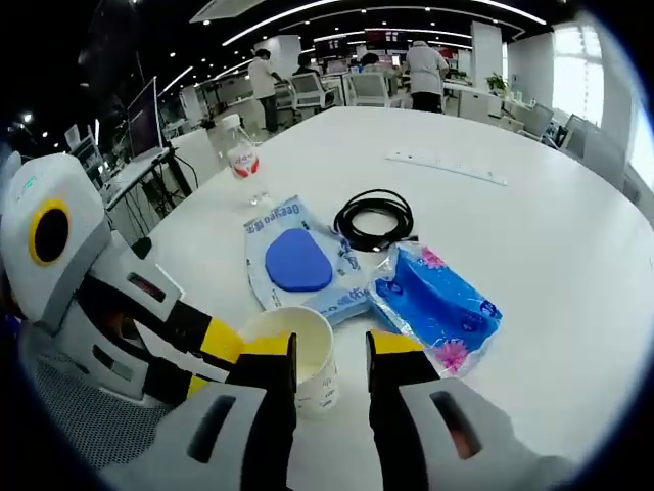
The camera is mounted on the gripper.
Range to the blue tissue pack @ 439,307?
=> 6.9 in
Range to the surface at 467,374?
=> 5.7 in
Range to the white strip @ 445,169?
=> 15.7 in
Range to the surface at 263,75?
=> 94.0 in
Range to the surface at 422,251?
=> 9.2 in
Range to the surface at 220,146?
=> 137.6 in
